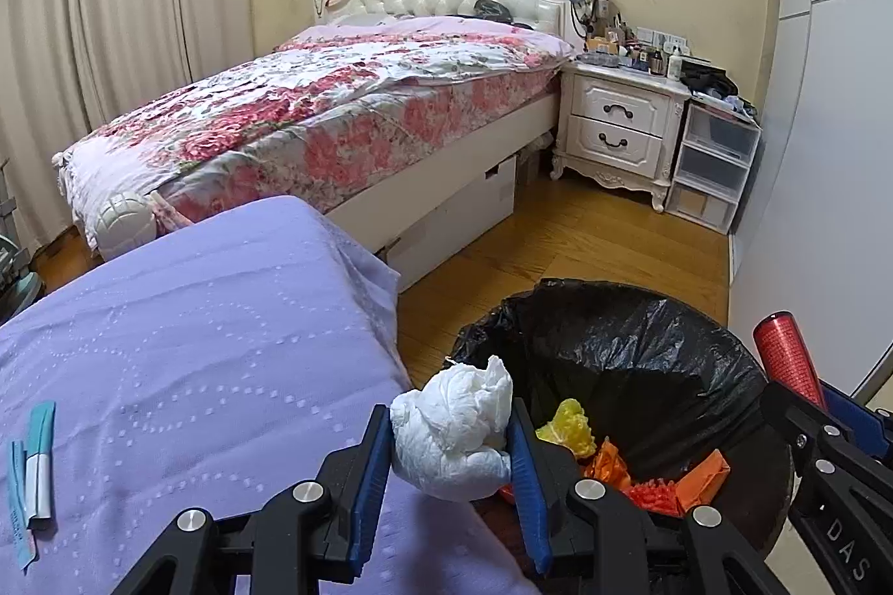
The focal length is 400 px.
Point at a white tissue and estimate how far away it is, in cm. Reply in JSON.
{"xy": [450, 427], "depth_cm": 9.4}
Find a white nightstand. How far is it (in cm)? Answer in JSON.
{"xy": [620, 117], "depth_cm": 136.0}
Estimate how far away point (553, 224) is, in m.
1.441
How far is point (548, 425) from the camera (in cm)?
32.8
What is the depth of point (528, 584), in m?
0.115
